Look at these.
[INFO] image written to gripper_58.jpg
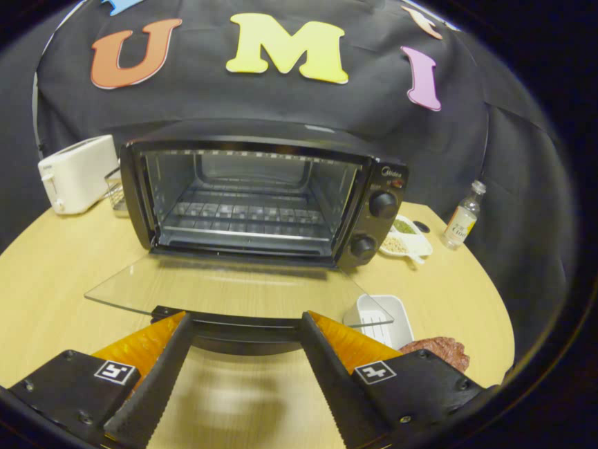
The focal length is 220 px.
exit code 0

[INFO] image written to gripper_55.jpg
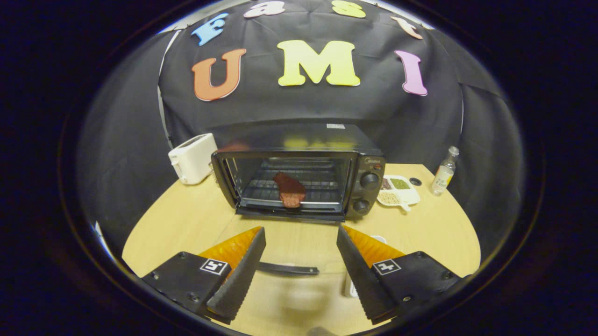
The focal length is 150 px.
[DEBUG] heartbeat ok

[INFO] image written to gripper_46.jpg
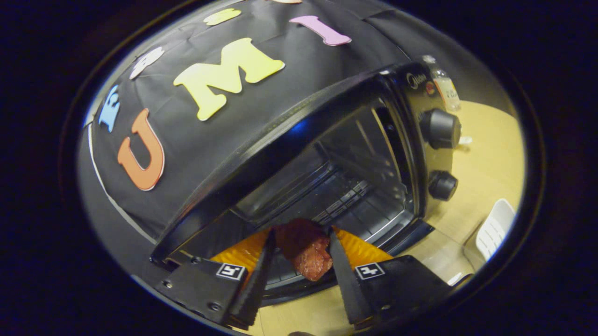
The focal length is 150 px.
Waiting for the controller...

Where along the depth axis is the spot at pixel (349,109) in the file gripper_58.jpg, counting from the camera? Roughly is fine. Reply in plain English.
The range from the camera to the spot at pixel (349,109) in the file gripper_58.jpg is 557 mm.
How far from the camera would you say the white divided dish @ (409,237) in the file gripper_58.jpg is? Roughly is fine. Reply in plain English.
The range from the camera to the white divided dish @ (409,237) in the file gripper_58.jpg is 450 mm.
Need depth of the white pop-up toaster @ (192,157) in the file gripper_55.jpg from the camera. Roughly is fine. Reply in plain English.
From the look of it, the white pop-up toaster @ (192,157) in the file gripper_55.jpg is 432 mm from the camera.
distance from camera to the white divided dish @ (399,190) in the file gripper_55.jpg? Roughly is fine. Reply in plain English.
The photo places the white divided dish @ (399,190) in the file gripper_55.jpg at a depth of 397 mm.
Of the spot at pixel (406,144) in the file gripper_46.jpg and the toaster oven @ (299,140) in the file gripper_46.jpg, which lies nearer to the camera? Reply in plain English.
Of the toaster oven @ (299,140) in the file gripper_46.jpg and the spot at pixel (406,144) in the file gripper_46.jpg, the one nearer the lens is the toaster oven @ (299,140) in the file gripper_46.jpg.
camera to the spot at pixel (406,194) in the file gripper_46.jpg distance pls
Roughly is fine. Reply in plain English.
The z-distance from the camera to the spot at pixel (406,194) in the file gripper_46.jpg is 121 mm.
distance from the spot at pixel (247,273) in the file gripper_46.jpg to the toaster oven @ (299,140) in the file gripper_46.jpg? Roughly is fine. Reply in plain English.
The vector from the spot at pixel (247,273) in the file gripper_46.jpg to the toaster oven @ (299,140) in the file gripper_46.jpg has a length of 88 mm.
